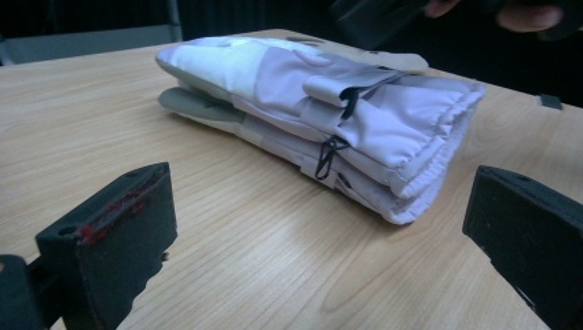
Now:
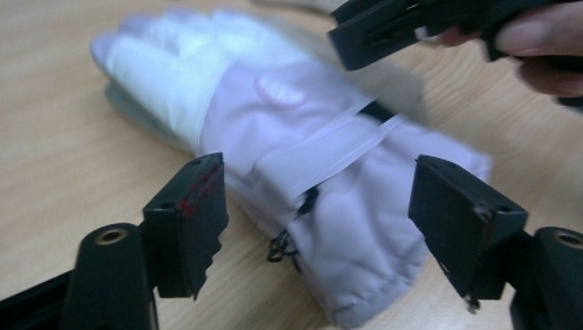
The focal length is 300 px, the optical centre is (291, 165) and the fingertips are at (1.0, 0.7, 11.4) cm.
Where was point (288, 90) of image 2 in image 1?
[318, 57]
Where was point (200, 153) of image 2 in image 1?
[254, 99]
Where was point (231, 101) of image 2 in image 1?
[276, 62]
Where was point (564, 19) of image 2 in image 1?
out of view
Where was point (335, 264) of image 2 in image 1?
[382, 137]
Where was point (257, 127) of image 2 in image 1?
[299, 78]
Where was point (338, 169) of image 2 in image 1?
[371, 83]
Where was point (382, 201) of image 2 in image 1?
[407, 103]
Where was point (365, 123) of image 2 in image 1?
[382, 70]
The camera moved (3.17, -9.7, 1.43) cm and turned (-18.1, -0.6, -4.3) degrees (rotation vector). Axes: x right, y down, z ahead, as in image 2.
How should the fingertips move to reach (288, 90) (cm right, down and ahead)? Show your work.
Same point in image 1: (318, 57)
Lens distortion: small
With the camera's turn undone = (318, 57) rotated by (18.1, 0.6, 4.3) degrees = (340, -65)
Disparity in y = -65 - 90 = -155 px
Pixels from centre = -65 - 165 = -230 px
Depth = (focal length * move down - pixels from centre * move ahead) / disparity = (300 * (-9.7) - (-230) * 1.43) / (-155) = (-2910 - (-328.9)) / (-155) = -2581.1 / (-155) = 16.7 cm
Right of the camera = (x - centre x) * depth / focal length = (288 - 291) * 16.7 / 300 = -0.2 cm
Down from the camera = (y - centre y) * depth / focal length = (90 - 165) * 16.7 / 300 = -4.2 cm
From the fingertips = (right, down, depth) - fingertips = (-0.2, -4.2, 16.7) - (1.0, 0.7, 11.4) = (-1.2, -4.9, 5.3) cm
Is that point where the fingertips would close? no
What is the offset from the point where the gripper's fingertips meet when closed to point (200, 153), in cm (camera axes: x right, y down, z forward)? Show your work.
Same point in image 1: (254, 99)
Lens distortion: small
With the camera's turn undone = (254, 99) rotated by (18.1, 0.6, 4.3) degrees = (262, -15)
Disparity in y = -15 - 153 = -168 px
Pixels from centre = -15 - 165 = -180 px
Depth = (focal length * move down - pixels from centre * move ahead) / disparity = (300 * (-9.7) - (-180) * 1.43) / (-168) = (-2910 - (-257.4)) / (-168) = -2652.6 / (-168) = 15.8 cm
Right of the camera = (x - centre x) * depth / focal length = (200 - 291) * 15.8 / 300 = -4.8 cm
Down from the camera = (y - centre y) * depth / focal length = (153 - 165) * 15.8 / 300 = -0.6 cm
From the fingertips = (right, down, depth) - fingertips = (-4.8, -0.6, 15.8) - (1.0, 0.7, 11.4) = (-5.8, -1.3, 4.4) cm
Is that point where the fingertips would close? no
